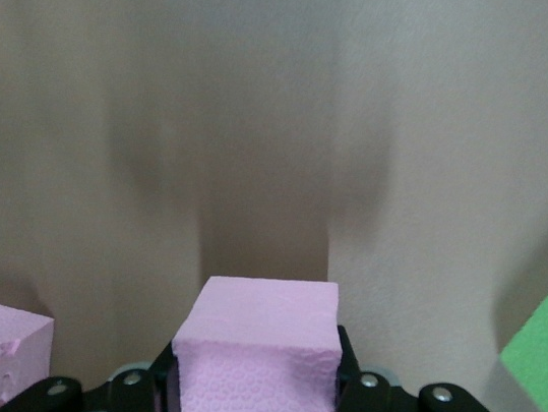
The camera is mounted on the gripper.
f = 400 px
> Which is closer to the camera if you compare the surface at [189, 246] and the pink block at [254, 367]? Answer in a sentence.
Looking at the surface at [189, 246] and the pink block at [254, 367], what sits nearer the lens is the pink block at [254, 367].
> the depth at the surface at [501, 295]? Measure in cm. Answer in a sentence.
From where the picture was taken, the surface at [501, 295] is about 20.0 cm away.
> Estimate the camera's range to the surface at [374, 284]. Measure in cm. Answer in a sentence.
From the viewpoint of this photo, the surface at [374, 284] is 20.8 cm away.
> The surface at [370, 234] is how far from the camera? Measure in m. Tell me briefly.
The depth of the surface at [370, 234] is 0.204 m.
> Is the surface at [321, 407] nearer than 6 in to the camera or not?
Yes
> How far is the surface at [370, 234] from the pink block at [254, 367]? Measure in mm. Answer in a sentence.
The vector from the surface at [370, 234] to the pink block at [254, 367] has a length of 105 mm.
